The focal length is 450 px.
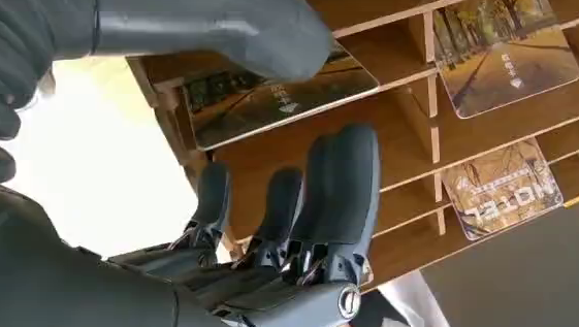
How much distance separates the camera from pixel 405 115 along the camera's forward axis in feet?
0.731

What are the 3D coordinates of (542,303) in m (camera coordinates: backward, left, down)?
(-0.339, -0.205, 0.113)

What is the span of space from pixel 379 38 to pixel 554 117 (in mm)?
98

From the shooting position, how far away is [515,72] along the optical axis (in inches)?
6.78

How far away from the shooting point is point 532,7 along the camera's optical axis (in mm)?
176

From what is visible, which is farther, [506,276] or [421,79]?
[506,276]

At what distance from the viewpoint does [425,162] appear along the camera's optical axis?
0.209 meters

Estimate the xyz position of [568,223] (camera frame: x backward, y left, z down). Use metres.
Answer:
(-0.369, -0.243, 0.052)

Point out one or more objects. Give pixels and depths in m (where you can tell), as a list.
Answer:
- card (280, 99)
- cards (504, 46): 0.174 m

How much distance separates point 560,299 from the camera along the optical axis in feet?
1.100

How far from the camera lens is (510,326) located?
1.106 feet

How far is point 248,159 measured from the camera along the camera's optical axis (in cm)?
23.5

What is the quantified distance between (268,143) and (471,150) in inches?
4.01

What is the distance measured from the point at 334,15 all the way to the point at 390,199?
10.9 centimetres

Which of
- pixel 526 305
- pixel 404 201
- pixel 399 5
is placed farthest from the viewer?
pixel 526 305

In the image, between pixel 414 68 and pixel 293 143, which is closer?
pixel 414 68

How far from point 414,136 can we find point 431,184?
26mm

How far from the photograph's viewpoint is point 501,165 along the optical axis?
220mm
